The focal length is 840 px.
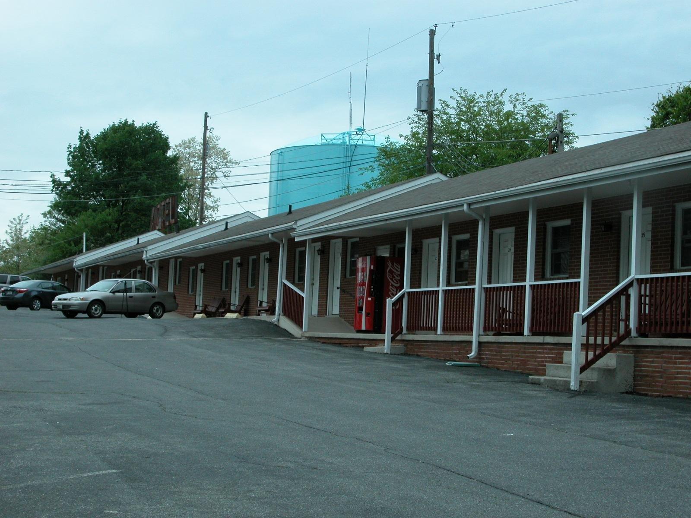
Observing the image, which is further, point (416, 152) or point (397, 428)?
point (416, 152)

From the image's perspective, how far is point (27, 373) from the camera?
13148 mm

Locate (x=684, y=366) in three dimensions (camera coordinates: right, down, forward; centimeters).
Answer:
(501, 159, 1239)

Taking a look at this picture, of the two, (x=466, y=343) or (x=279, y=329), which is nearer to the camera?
(x=466, y=343)

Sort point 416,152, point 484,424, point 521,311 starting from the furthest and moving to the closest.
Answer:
point 416,152, point 521,311, point 484,424

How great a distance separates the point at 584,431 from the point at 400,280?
43.0 ft

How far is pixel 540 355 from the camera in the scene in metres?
15.2

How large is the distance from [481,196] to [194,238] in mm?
25624

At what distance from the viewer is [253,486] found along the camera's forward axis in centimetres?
627

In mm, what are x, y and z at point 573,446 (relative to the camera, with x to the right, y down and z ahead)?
(2287, 1876, 8398)

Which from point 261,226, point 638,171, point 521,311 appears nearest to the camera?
point 638,171

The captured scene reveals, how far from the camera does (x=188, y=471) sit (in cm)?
668

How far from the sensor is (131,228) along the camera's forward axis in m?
65.4

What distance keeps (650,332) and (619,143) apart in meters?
6.22

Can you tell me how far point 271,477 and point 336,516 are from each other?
3.74ft

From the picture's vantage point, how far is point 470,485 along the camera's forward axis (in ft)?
21.4

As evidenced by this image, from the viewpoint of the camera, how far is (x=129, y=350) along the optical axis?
1730cm

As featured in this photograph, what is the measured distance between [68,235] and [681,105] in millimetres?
47108

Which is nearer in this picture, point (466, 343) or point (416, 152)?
point (466, 343)

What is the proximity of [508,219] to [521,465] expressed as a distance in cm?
1213

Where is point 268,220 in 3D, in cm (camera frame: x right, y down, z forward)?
(-293, -146, 3198)

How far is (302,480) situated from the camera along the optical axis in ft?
21.3

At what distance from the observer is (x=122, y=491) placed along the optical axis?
5.98 meters
